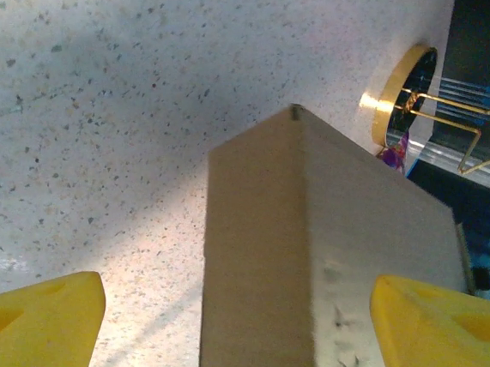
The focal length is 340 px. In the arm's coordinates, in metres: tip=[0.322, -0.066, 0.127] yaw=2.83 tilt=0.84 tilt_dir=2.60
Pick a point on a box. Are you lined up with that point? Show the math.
Box: pixel (299, 255)
Spot straight below the gripper: (55, 140)
Gap right in the picture ≈ 0.031 m
Gap up in the picture ≈ -0.010 m
Picture right, in the arm's axes = (cos(yaw), sin(yaw)) = (cos(2.83), sin(2.83)) = (-0.952, 0.307)
Picture up, in the arm's axes = (-sin(yaw), cos(yaw)) = (-0.307, -0.952)
Move = gap right × picture right + gap up × picture up = 0.031 × (-0.952, 0.307) + (-0.010) × (-0.307, -0.952) = (-0.026, 0.019) m
Target = tip + move = (0.322, -0.066) + (-0.026, 0.019) = (0.296, -0.047) m
Distance to move = √((-0.026)² + 0.019²) = 0.032 m
Lined up (within 0.02 m)? 0.032 ≥ 0.02, so no
